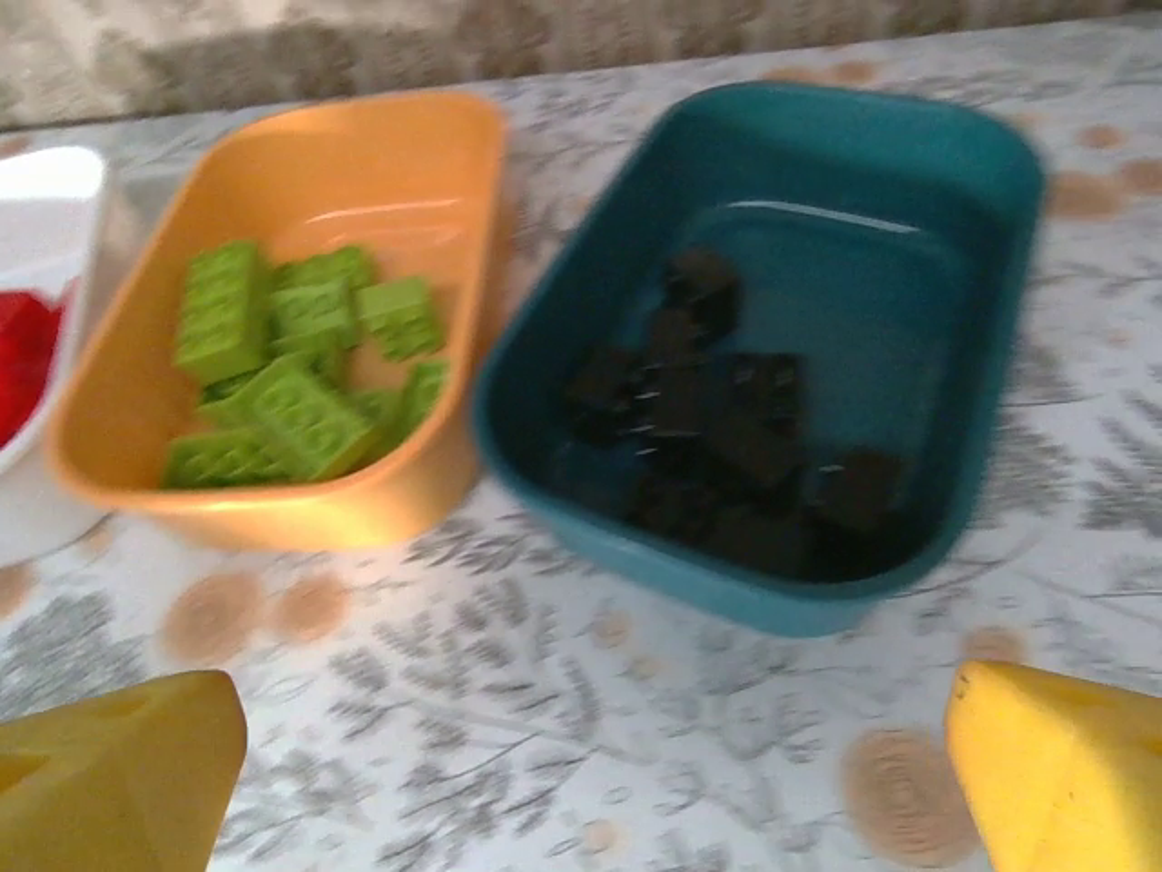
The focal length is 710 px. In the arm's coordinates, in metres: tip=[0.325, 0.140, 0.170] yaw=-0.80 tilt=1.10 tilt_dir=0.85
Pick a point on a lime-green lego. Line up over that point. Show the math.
Lime-green lego: pixel (309, 422)
Going straight down, the gripper lands at: (669, 858)
Error right in the image ≈ -0.130 m
Error up in the image ≈ 0.152 m
Image right, in the arm's axes = (cos(yaw), sin(yaw)) = (cos(-0.80), sin(-0.80)) = (0.697, -0.717)
Image up, in the arm's axes = (-sin(yaw), cos(yaw)) = (0.717, 0.697)
Move = error right · image right + error up · image up = -0.130 · (0.697, -0.717) + 0.152 · (0.717, 0.697) = (0.018, 0.199) m
Target = tip + move = (0.325, 0.140) + (0.018, 0.199) = (0.343, 0.339) m
Distance to move = √(0.018² + 0.199²) = 0.200 m
Already lined up (within 0.02 m)? 0.200 ≥ 0.02, so no
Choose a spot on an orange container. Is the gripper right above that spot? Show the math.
Orange container: pixel (385, 173)
Going straight down, the gripper lands at: (669, 858)
Error right in the image ≈ -0.129 m
Error up in the image ≈ 0.333 m
Image right, in the arm's axes = (cos(yaw), sin(yaw)) = (cos(-0.80), sin(-0.80)) = (0.697, -0.717)
Image up, in the arm's axes = (-sin(yaw), cos(yaw)) = (0.717, 0.697)
Move = error right · image right + error up · image up = -0.129 · (0.697, -0.717) + 0.333 · (0.717, 0.697) = (0.149, 0.325) m
Target = tip + move = (0.325, 0.140) + (0.149, 0.325) = (0.474, 0.465) m
Distance to move = √(0.149² + 0.325²) = 0.358 m
Lined up (within 0.02 m)? 0.358 ≥ 0.02, so no
